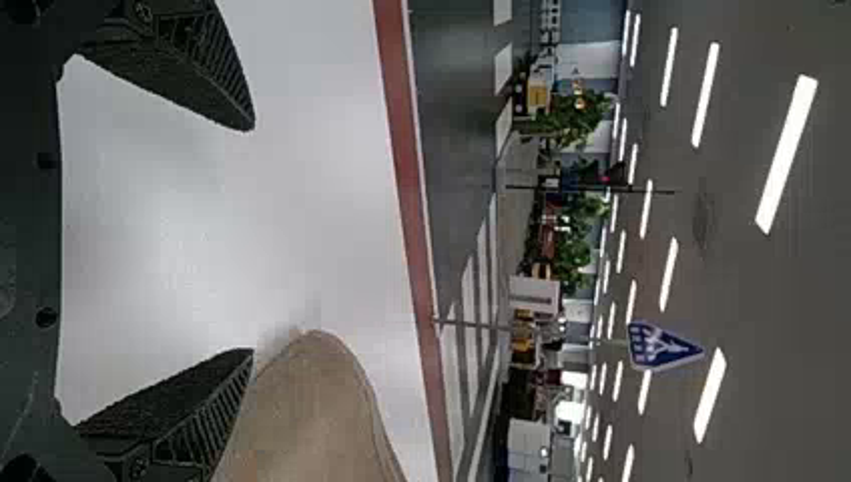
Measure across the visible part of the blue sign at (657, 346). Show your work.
Physical size ≈ 46.6 cm
Opposite edges: (631, 346), (699, 346)
Size in the image = 699 - 631 = 68 px
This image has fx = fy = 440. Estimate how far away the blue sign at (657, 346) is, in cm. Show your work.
Depth = focal length × physical size / size in the image = 440 × 46.6 / 68 = 301.5 cm
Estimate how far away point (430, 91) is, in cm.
339.0
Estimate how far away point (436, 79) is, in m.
3.536
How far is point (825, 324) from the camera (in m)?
2.849
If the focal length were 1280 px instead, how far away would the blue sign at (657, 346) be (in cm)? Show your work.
Depth = focal length × physical size / size in the image = 1280 × 46.6 / 68 = 877.2 cm
